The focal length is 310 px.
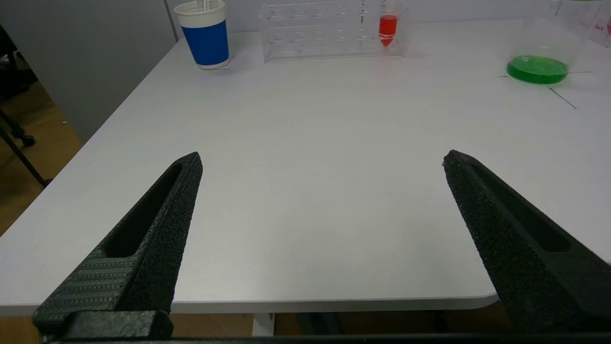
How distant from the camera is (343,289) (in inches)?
8.95

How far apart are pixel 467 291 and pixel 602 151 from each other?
249mm

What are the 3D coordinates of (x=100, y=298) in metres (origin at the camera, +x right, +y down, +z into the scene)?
(-0.043, 0.027, 0.064)

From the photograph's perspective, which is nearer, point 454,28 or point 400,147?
point 400,147

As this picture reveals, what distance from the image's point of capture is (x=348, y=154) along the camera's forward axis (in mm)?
345

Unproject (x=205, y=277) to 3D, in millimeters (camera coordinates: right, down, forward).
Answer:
(-76, 85, 243)

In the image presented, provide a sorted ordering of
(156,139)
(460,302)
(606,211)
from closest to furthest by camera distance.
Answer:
(460,302) < (606,211) < (156,139)

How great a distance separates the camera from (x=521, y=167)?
314 millimetres

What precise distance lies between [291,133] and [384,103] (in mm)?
138

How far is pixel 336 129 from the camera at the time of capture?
38.1 cm

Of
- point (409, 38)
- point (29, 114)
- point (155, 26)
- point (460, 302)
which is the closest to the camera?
point (460, 302)

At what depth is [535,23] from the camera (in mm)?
416

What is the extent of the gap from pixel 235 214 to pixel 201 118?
0.187 metres

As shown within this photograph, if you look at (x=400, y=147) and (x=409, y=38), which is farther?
(x=409, y=38)

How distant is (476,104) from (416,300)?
11.70 inches

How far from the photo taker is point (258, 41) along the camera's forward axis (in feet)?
2.050

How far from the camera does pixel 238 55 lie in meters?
0.578

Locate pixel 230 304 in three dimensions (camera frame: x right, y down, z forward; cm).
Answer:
(-5.3, 9.9, 22.7)

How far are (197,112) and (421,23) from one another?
0.510m

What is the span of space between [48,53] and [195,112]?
655mm

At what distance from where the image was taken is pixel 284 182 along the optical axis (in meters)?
0.318

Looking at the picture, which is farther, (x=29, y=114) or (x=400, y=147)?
(x=29, y=114)

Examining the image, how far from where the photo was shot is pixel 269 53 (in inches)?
21.74
